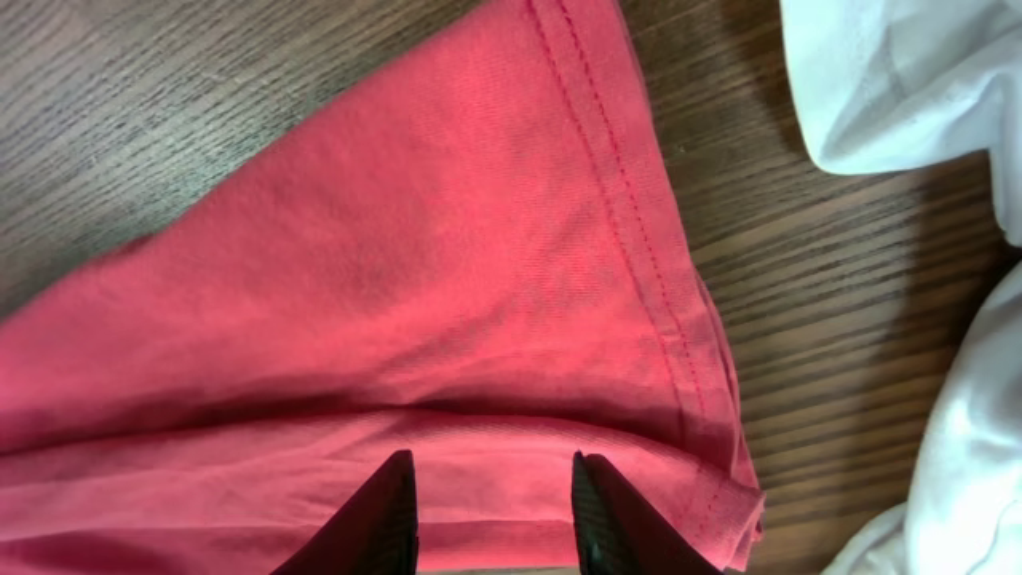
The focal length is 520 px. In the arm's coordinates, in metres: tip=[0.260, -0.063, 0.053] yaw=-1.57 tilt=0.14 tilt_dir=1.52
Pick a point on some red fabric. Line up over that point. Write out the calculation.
Red fabric: pixel (420, 293)
Going straight down, the gripper lands at: (536, 322)
Gap right in the image ~ -0.034 m
Gap up in the image ~ 0.007 m
Image right, in the arm's axes = (cos(yaw), sin(yaw)) = (cos(-1.57), sin(-1.57)) = (0.001, -1.000)
Image up, in the arm's axes = (-sin(yaw), cos(yaw)) = (1.000, 0.001)
Move = gap right * image right + gap up * image up = -0.034 * (0.001, -1.000) + 0.007 * (1.000, 0.001) = (0.007, 0.034) m
Target = tip + move = (0.260, -0.063) + (0.007, 0.034) = (0.267, -0.029) m
Length of the move = sqrt(0.007**2 + 0.034**2) = 0.035 m
Already lined up (within 0.02 m)? 0.035 >= 0.02, so no
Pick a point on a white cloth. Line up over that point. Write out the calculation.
White cloth: pixel (903, 64)
Going straight down, the gripper lands at: (536, 322)
Gap right in the image ~ 0.077 m
Gap up in the image ~ 0.070 m
Image right, in the arm's axes = (cos(yaw), sin(yaw)) = (cos(-1.57), sin(-1.57)) = (0.001, -1.000)
Image up, in the arm's axes = (-sin(yaw), cos(yaw)) = (1.000, 0.001)
Move = gap right * image right + gap up * image up = 0.077 * (0.001, -1.000) + 0.070 * (1.000, 0.001) = (0.070, -0.077) m
Target = tip + move = (0.260, -0.063) + (0.070, -0.077) = (0.330, -0.140) m
Length of the move = sqrt(0.070**2 + (-0.077)**2) = 0.104 m
Already lined up (within 0.02 m)? 0.104 >= 0.02, so no
